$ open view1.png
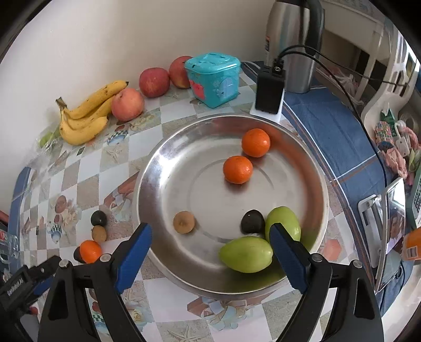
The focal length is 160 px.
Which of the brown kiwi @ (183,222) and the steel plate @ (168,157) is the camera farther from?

It's the steel plate.

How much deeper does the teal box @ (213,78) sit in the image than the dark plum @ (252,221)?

5.4 cm, approximately.

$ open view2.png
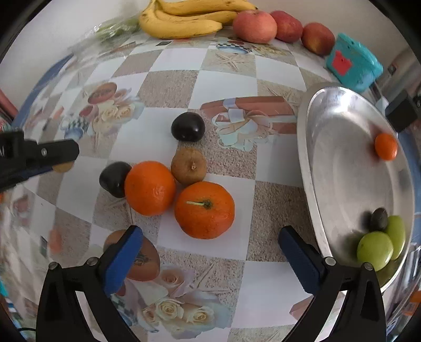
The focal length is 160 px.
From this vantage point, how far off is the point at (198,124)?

Close to 11.6 cm.

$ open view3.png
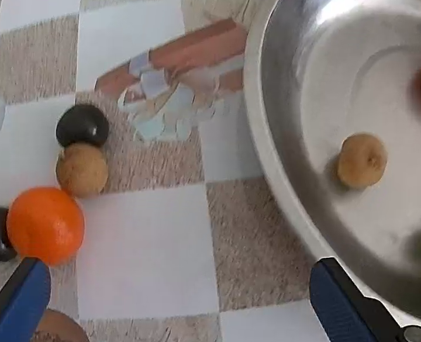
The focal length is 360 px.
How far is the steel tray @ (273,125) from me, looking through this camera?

It's 15.2 cm away.

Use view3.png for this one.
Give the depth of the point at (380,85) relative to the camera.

I'd estimate 18.9 cm.

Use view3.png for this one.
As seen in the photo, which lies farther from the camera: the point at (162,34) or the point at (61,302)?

The point at (162,34).

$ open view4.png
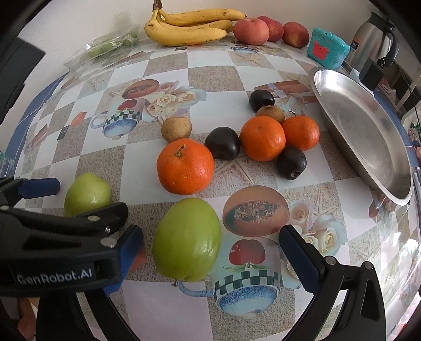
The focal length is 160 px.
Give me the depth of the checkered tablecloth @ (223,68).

The camera is 18.5 cm from the checkered tablecloth @ (223,68).

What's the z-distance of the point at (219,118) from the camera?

About 15.1 cm from the camera.

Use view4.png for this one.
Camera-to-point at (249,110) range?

I'd say 15.5 cm.

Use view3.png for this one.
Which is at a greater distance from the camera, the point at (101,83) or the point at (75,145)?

The point at (101,83) is further away.

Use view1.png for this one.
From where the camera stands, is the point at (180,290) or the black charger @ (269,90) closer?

The point at (180,290) is nearer the lens.

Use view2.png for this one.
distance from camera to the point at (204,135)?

Around 13.4 cm.

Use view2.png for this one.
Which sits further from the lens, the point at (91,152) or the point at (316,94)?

The point at (91,152), I'd say.

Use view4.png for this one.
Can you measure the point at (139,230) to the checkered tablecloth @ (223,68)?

approx 21.9 cm

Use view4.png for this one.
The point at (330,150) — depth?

Roughly 13.9 cm from the viewpoint.

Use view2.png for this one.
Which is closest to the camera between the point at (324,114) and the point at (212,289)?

The point at (212,289) is closer to the camera.

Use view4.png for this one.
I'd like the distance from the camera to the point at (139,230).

Close to 10.0 cm.

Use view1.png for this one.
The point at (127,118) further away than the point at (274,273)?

Yes.

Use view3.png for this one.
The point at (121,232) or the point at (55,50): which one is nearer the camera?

That would be the point at (121,232).

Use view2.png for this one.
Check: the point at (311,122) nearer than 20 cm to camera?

Yes.

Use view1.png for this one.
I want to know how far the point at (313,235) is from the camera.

Estimated at 14.2 cm.

